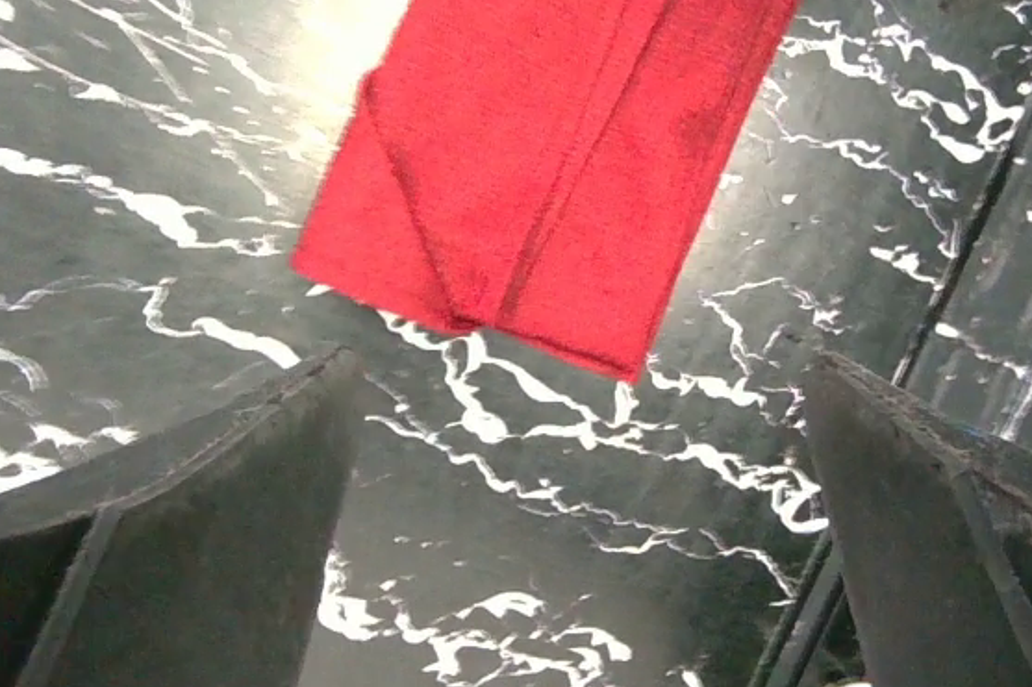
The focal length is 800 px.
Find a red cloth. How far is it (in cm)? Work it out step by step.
Pixel: (556, 97)
Opposite edges: (411, 2), (732, 142)
Size in the image = √((732 − 411)² + (142 − 2)²) = 350 px
Actual size ≈ 15.4 cm
Distance = focal length × actual size ÷ size in the image = 800 × 15.4 ÷ 350 = 35.2 cm
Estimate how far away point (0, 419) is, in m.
0.32
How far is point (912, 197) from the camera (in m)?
0.40
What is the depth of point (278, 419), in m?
0.11
